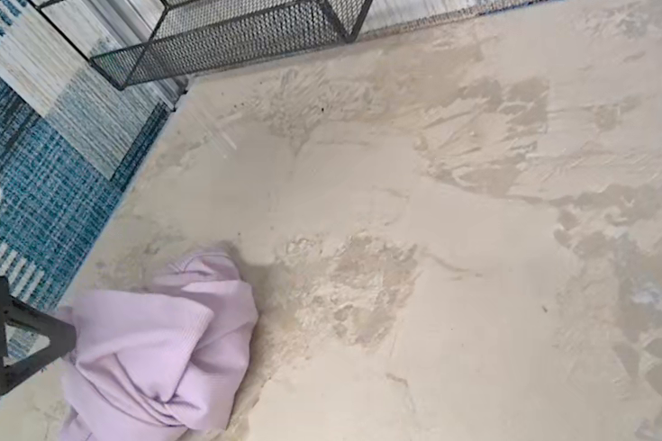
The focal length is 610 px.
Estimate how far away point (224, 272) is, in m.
0.482
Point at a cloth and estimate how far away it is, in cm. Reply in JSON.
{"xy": [155, 366], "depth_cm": 42.5}
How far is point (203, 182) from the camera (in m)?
0.641
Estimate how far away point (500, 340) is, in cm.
35.4
